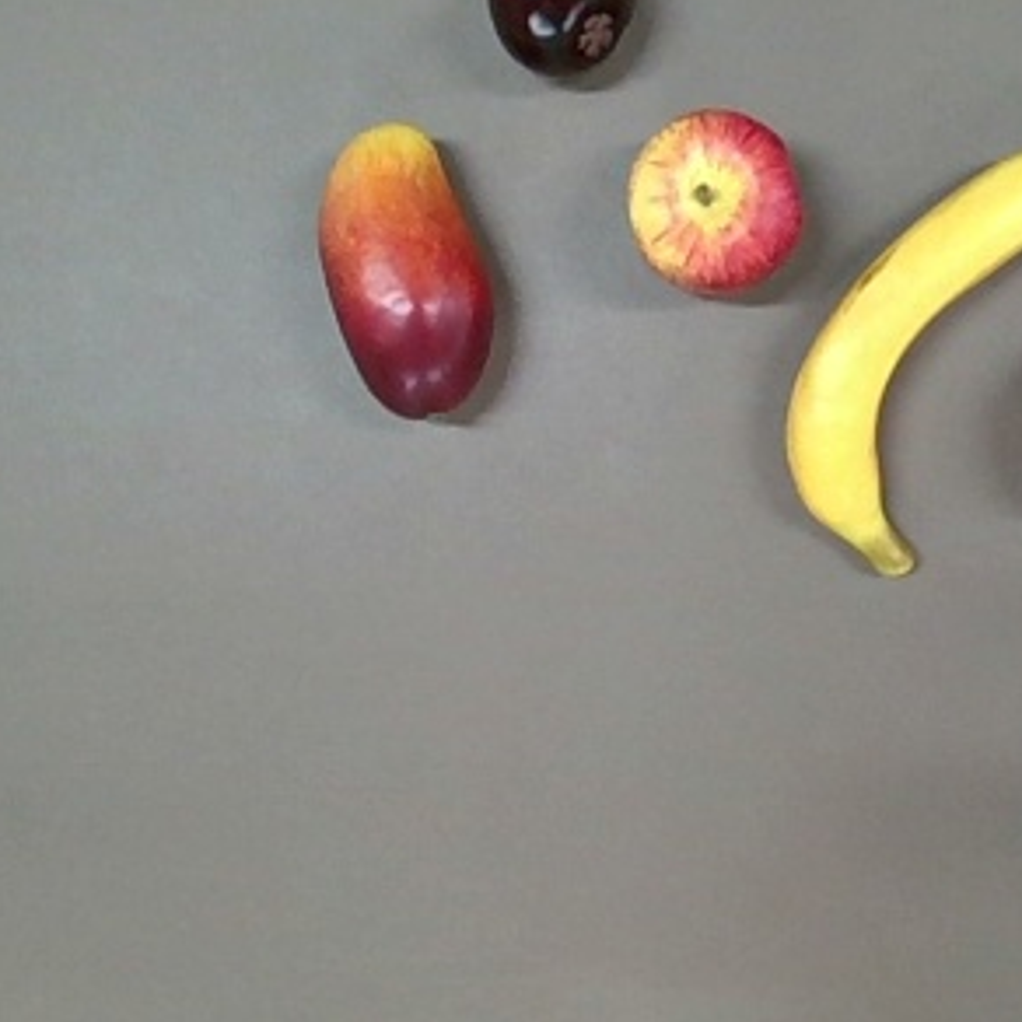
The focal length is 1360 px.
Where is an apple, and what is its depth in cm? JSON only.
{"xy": [712, 180], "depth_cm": 53.3}
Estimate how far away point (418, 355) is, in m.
0.567
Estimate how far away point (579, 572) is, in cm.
62.9
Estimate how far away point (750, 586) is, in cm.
62.3
